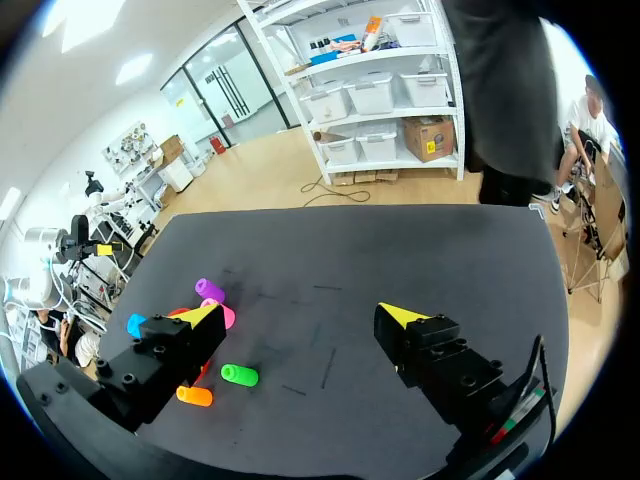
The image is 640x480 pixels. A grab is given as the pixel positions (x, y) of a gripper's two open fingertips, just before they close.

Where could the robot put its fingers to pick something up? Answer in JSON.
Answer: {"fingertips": [[240, 391], [245, 360]]}

